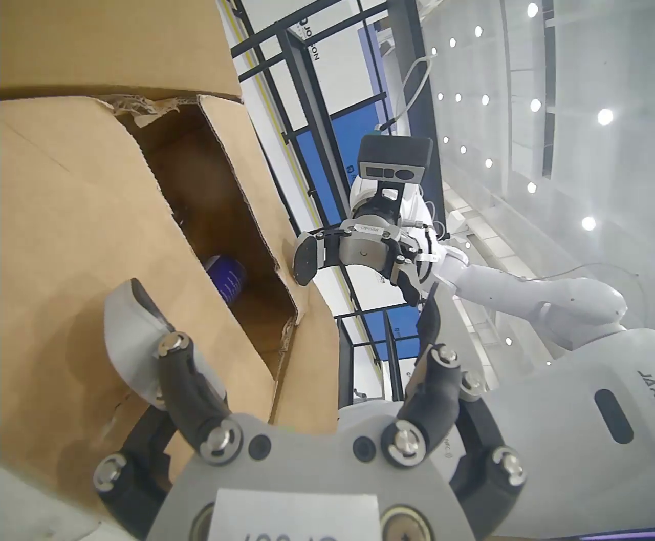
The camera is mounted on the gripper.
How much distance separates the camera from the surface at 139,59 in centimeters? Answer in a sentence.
It's roughly 12.9 cm from the lens.
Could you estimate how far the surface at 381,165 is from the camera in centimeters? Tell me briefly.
Maybe 23.7 cm.
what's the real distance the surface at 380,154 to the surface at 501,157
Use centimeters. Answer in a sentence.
It comes to 681.9 cm.
